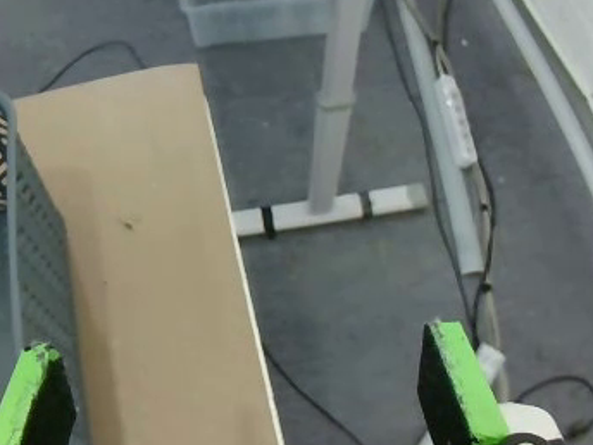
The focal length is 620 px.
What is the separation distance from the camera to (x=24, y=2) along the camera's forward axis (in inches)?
67.22

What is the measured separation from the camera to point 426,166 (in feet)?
4.939

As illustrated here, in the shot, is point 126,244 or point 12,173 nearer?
point 12,173

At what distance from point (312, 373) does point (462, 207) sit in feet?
1.705

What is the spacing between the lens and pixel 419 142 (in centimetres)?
154.2

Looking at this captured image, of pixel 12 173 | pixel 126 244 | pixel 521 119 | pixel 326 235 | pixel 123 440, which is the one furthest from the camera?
pixel 521 119

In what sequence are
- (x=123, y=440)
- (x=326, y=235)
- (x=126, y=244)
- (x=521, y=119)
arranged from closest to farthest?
(x=123, y=440), (x=126, y=244), (x=326, y=235), (x=521, y=119)

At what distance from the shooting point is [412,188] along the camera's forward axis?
1.459 metres

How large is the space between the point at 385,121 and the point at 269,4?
42.5 cm

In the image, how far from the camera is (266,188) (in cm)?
148.1

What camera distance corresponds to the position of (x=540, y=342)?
132.4 cm

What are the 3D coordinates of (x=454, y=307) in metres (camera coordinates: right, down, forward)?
(0.346, 0.186, 1.343)

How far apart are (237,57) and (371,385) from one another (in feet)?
3.055

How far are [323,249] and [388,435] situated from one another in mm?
432

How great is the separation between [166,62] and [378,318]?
0.866m

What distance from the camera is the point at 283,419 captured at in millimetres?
1227

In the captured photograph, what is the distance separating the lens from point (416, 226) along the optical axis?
1.430 metres

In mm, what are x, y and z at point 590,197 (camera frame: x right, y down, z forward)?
(752, -61, 1492)

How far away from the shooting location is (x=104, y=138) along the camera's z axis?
47.6 centimetres

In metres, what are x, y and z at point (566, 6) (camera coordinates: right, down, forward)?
(0.732, -0.575, 1.522)

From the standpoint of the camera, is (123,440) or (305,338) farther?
(305,338)

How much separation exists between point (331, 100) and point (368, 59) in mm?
704

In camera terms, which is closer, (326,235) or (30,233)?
(30,233)
